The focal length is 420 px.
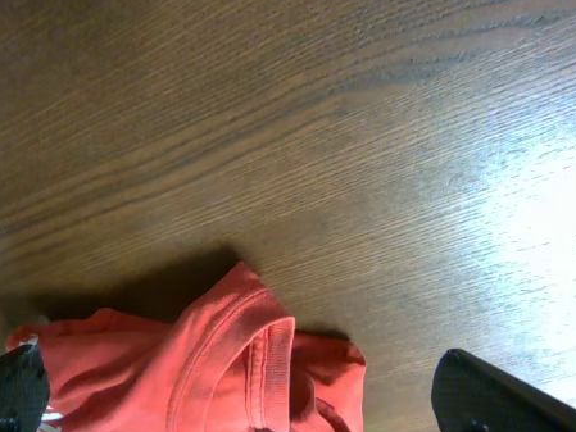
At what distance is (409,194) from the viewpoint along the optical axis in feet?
0.764

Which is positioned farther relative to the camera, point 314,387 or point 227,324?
point 314,387

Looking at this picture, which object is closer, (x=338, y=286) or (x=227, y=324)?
(x=227, y=324)

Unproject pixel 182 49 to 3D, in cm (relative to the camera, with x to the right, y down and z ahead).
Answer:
(-5.2, -8.2, 20.0)

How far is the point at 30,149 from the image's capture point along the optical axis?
0.224m

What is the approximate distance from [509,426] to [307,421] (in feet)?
0.631

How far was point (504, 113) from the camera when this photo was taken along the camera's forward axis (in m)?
0.213

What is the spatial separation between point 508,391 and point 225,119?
0.176m

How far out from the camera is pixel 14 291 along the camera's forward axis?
10.68 inches

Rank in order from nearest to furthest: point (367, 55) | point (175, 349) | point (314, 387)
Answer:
point (367, 55) → point (175, 349) → point (314, 387)

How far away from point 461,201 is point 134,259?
195mm

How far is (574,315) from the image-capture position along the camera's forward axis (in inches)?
10.46

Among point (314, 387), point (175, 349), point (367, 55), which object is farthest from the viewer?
point (314, 387)

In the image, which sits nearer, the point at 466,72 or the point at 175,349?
the point at 466,72

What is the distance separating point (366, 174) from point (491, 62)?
0.250ft

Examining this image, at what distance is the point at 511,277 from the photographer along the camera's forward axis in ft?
0.836

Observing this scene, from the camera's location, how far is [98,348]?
9.39 inches

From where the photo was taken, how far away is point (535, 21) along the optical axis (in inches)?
7.68

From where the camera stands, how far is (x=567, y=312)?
0.869 ft

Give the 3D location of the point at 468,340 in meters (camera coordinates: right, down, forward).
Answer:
(0.113, 0.079, 0.277)

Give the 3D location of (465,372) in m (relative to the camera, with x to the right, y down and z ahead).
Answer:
(0.035, 0.032, 0.088)

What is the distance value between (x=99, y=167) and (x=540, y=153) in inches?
9.20

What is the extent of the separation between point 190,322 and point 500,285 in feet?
0.595
